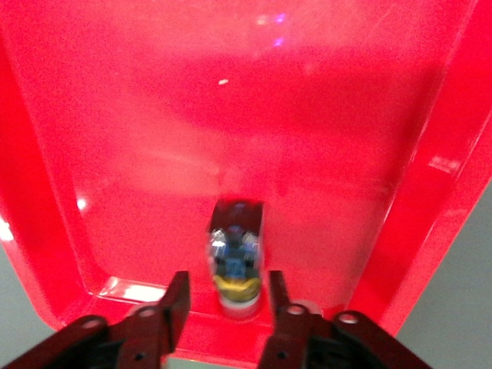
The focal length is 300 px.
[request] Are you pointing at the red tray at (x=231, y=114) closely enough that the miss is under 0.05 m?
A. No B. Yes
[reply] A
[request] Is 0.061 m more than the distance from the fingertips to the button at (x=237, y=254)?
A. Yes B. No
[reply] A
